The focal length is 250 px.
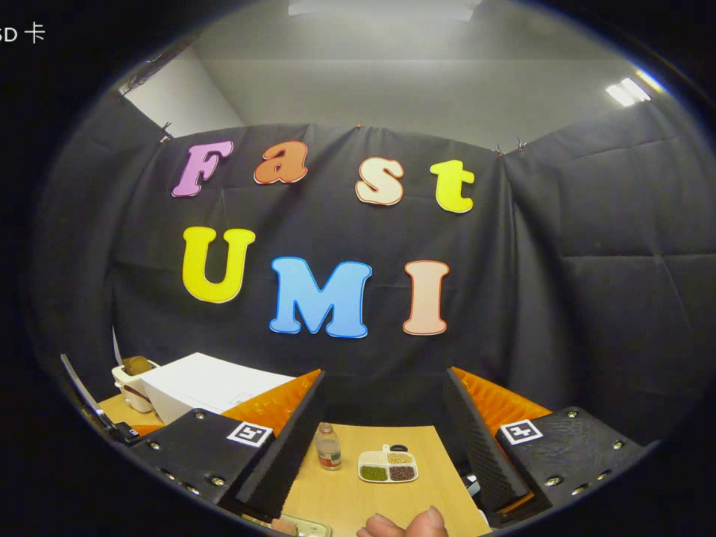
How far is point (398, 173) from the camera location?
0.810 metres

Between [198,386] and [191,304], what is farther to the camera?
[191,304]

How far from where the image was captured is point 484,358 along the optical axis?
0.722 m

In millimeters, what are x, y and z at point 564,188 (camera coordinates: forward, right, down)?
(538, 683, -320)

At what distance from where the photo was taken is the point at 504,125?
61.33 inches

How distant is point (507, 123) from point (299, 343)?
2521mm

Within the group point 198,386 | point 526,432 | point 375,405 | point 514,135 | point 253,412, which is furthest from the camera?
point 514,135

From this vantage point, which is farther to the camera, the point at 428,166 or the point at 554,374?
the point at 428,166

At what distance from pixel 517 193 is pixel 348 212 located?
691 millimetres

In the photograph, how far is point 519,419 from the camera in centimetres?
6.6

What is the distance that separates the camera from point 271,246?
0.729m

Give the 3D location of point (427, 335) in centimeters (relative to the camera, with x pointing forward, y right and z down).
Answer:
(72.7, 22.4, 24.7)

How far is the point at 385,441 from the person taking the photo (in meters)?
0.532

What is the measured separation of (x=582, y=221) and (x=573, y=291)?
0.814ft

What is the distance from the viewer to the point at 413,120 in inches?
72.04

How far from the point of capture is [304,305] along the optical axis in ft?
2.335

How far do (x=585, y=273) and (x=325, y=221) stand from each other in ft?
2.701

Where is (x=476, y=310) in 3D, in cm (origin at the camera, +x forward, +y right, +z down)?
(75.3, 41.4, 16.8)

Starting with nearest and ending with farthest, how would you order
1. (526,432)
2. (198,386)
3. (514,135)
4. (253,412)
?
(526,432) < (253,412) < (198,386) < (514,135)

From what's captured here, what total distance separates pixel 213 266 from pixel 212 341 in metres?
0.285

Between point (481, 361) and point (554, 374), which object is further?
point (481, 361)

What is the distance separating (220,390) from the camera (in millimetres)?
416

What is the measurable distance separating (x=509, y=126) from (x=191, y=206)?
2534mm
